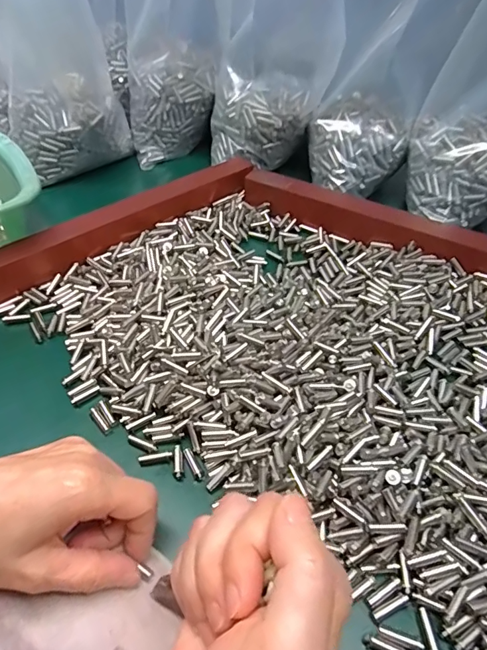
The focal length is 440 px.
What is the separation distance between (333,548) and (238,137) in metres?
0.42

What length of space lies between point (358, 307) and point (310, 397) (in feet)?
0.36

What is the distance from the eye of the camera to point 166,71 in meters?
0.49

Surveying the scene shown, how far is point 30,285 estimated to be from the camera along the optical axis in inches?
14.74

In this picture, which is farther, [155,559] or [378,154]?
[378,154]

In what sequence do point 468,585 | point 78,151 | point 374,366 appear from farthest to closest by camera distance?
point 78,151, point 374,366, point 468,585

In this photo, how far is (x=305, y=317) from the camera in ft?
1.13

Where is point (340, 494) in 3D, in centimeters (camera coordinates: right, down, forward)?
(5.7, 9.9, 26.2)

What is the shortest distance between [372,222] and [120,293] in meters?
0.25

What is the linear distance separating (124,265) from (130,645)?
278mm

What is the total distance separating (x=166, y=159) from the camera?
1.807 ft

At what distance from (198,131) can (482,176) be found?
328 mm

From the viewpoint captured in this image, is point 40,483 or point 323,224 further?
point 323,224

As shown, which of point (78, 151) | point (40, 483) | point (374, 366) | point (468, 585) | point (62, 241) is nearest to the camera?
point (40, 483)

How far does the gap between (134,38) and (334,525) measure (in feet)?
1.76

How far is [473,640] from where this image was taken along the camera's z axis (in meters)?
0.22

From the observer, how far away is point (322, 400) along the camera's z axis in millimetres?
295

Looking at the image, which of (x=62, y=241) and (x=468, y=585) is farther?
(x=62, y=241)

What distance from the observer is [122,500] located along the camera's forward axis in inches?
8.38

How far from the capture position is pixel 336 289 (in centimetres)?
39.0

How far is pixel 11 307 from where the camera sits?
36.4 centimetres

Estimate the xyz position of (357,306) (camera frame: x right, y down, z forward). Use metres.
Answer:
(0.095, -0.016, 0.369)

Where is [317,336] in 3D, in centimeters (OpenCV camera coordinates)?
(5.6, 0.8, 33.3)
